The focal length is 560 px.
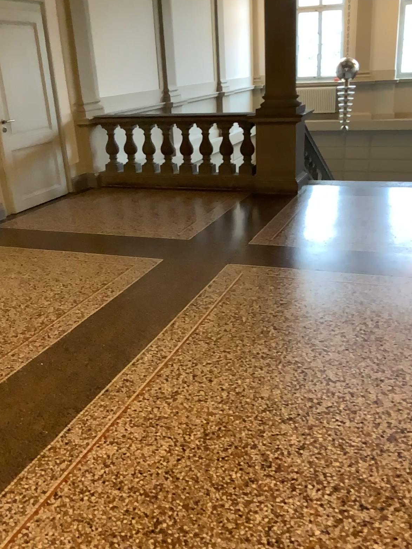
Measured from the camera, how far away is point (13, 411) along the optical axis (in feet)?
8.61

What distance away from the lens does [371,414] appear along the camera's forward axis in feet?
8.04

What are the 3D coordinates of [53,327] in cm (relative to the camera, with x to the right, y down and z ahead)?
(-94, 33, 346)

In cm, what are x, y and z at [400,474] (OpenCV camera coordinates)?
(74, 76, 208)

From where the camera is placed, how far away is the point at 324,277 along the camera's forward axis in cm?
399

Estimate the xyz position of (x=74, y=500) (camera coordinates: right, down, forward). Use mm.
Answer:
(-483, 834, 2047)

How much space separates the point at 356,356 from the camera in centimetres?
294

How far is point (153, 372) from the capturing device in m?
2.89

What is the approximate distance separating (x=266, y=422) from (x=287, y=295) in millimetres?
1406

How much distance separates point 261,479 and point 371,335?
4.44 feet

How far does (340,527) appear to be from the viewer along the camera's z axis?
186 centimetres

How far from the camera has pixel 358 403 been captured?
2.53 meters

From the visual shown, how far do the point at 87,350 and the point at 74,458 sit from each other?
36.7 inches

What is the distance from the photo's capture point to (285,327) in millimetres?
3294

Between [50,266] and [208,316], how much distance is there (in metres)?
1.69

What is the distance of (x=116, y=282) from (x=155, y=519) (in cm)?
236

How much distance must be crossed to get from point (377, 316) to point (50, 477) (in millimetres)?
2095

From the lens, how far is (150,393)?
2.71m
